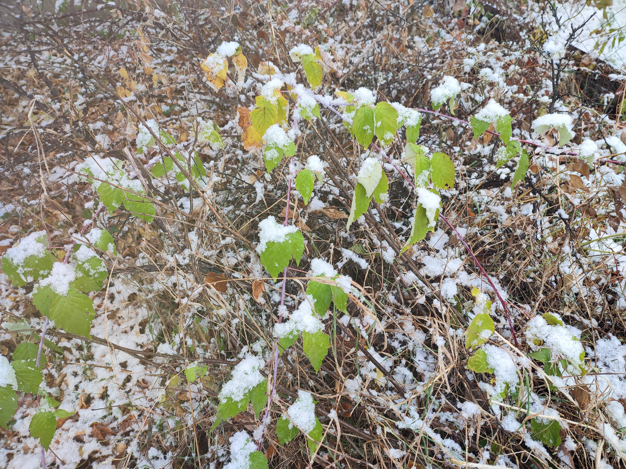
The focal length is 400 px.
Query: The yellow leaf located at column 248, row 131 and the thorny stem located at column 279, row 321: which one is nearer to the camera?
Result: thorny stem
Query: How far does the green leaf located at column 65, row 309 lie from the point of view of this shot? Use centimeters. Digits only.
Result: 47.2
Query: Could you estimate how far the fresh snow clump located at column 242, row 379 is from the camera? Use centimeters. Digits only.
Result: 49.2
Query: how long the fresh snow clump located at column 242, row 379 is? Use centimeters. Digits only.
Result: 7.0
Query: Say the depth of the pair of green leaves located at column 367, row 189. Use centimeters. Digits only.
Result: 44.2
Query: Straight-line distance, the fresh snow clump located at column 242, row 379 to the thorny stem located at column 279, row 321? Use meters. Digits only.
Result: 0.083
